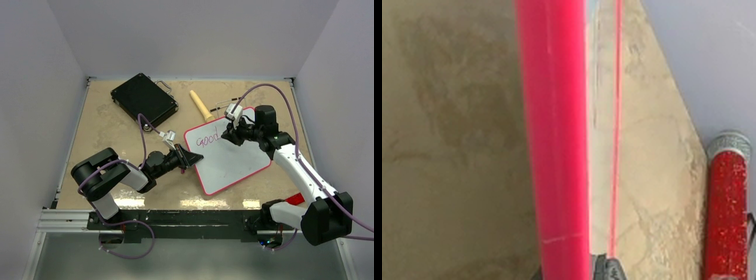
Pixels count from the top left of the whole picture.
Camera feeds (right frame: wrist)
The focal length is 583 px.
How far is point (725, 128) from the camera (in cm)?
67.9
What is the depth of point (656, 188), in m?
0.51
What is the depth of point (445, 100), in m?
0.30
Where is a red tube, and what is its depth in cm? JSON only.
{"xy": [726, 225], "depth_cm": 56.0}
